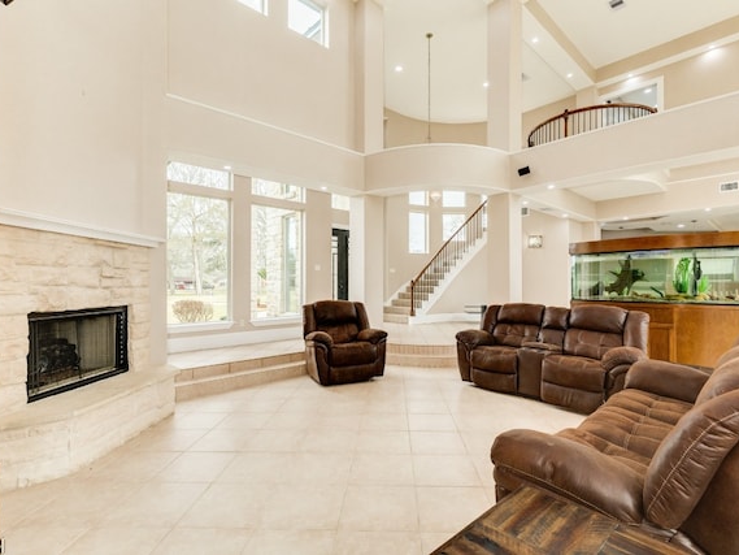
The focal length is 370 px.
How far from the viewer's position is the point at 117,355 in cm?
369

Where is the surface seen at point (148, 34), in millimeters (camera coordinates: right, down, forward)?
(-2340, -2581, 4043)

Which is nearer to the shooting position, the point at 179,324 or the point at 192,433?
the point at 192,433

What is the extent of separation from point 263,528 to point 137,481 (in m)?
1.11

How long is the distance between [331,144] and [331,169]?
0.40 m

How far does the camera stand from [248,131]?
5.21 meters

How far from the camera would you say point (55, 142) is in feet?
9.67

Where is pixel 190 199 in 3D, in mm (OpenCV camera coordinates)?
(-2812, -1227, 5970)

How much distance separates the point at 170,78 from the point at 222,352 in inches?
144

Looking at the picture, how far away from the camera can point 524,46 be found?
787 centimetres

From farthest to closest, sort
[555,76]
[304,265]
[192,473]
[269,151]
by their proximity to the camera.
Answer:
1. [555,76]
2. [304,265]
3. [269,151]
4. [192,473]

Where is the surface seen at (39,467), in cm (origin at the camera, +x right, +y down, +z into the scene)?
(-217, 125, 253)

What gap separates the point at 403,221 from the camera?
1038 centimetres

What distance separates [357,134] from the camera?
6852 mm

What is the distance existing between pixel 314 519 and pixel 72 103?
359 cm

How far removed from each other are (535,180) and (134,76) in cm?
568

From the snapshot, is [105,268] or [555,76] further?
[555,76]

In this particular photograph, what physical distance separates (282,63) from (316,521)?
613 centimetres

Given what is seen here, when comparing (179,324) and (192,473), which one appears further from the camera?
(179,324)

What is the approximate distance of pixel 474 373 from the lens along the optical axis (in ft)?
14.9

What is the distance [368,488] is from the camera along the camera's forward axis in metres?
2.38

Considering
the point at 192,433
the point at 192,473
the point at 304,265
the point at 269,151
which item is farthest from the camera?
the point at 304,265

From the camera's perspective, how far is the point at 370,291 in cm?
683
